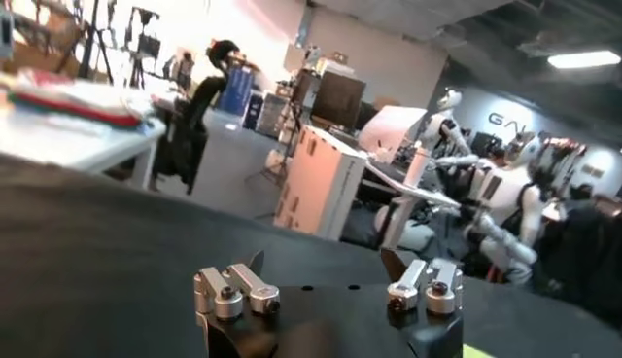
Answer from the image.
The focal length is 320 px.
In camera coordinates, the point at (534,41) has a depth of 219.2 inches.
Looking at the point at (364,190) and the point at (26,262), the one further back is the point at (364,190).
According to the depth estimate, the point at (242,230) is 21.4 inches from the camera.
